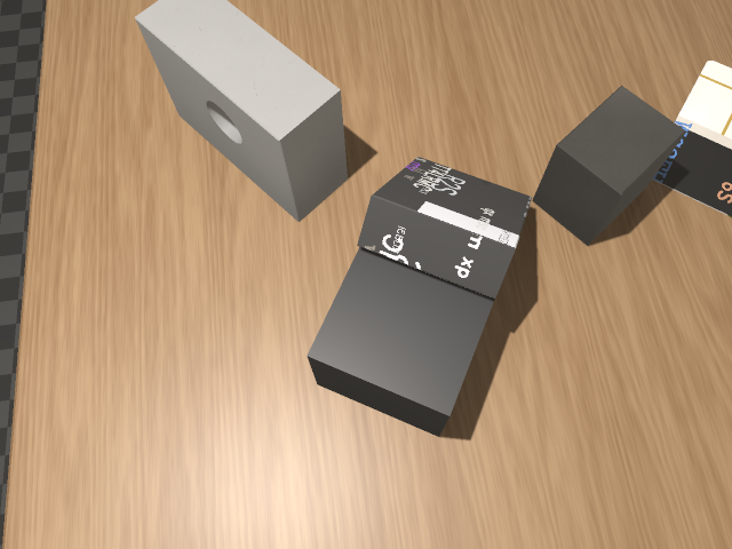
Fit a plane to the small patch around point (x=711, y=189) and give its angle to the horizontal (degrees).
0 deg
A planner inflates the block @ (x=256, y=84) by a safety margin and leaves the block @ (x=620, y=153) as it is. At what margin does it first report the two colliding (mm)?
92 mm
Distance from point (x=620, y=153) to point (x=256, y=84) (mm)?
154 mm
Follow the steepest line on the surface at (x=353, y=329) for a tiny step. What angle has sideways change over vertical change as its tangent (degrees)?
90 deg
